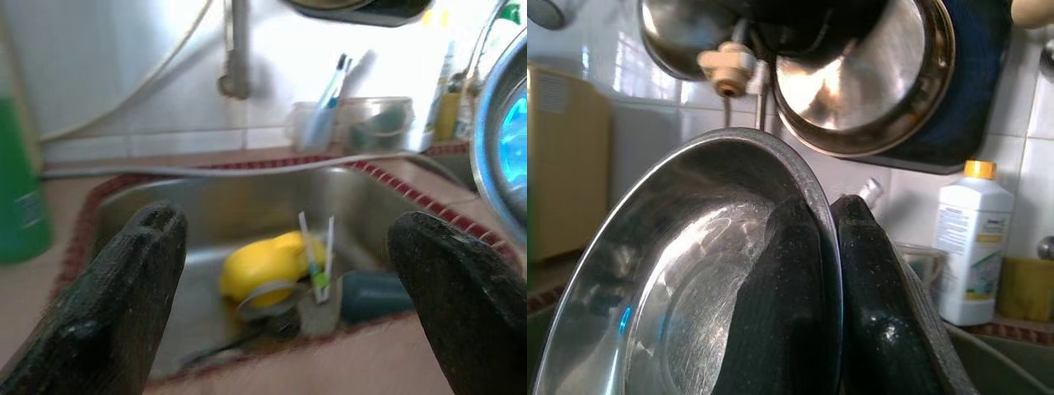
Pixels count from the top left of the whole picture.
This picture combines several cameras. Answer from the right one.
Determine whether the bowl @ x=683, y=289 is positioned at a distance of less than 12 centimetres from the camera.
nope

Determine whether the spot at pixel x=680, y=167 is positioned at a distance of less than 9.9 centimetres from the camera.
nope

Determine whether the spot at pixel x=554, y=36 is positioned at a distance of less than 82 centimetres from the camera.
yep

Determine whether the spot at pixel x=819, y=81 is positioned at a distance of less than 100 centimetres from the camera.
yep

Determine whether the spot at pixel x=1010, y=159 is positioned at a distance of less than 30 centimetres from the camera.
nope

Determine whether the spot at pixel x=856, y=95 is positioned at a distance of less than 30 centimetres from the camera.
nope

